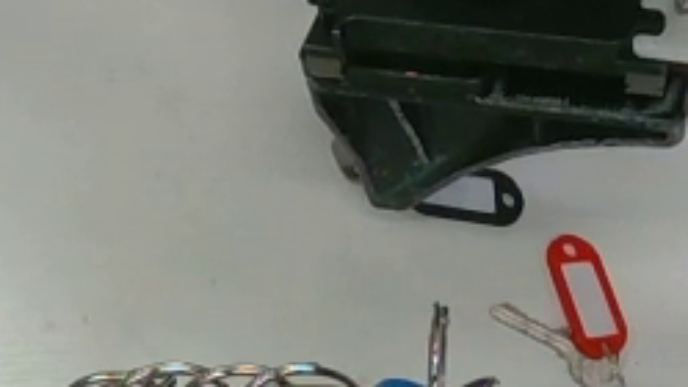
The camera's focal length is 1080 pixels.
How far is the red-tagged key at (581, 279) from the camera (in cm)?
40.8
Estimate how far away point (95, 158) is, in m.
0.333
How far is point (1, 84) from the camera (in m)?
0.330
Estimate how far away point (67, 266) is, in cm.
31.6
